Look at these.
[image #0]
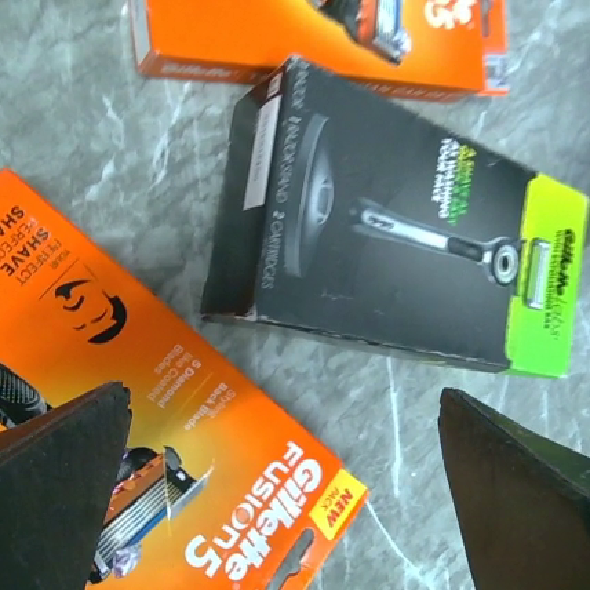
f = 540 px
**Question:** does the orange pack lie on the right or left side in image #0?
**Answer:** right

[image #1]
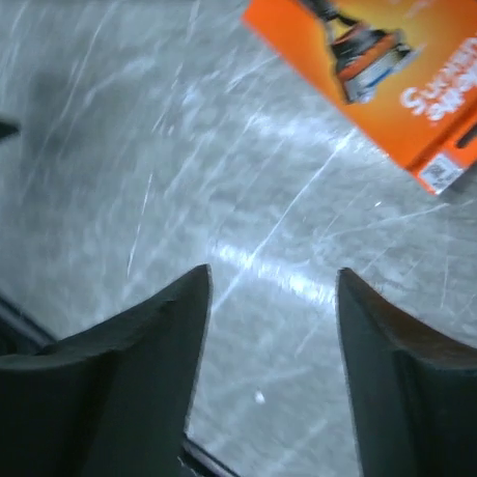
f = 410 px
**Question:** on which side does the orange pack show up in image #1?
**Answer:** right

